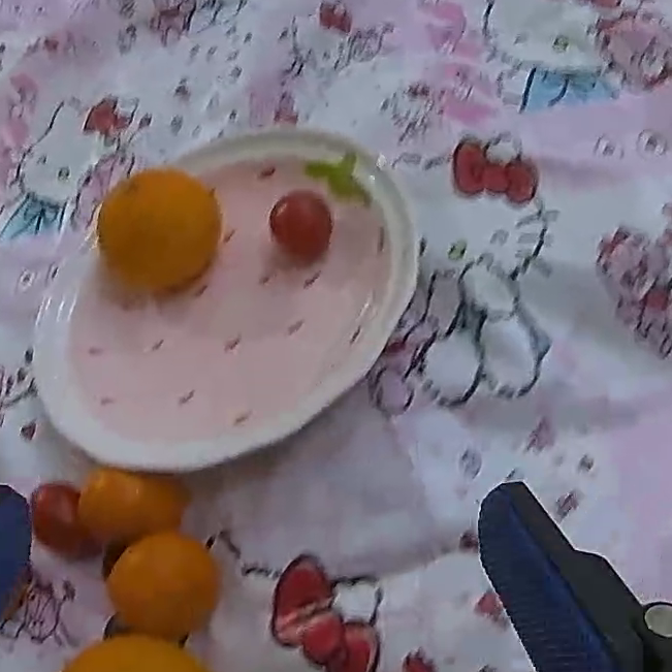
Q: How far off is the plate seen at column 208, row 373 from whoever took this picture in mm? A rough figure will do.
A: 297
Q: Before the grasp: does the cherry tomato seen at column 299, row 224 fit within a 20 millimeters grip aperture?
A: no
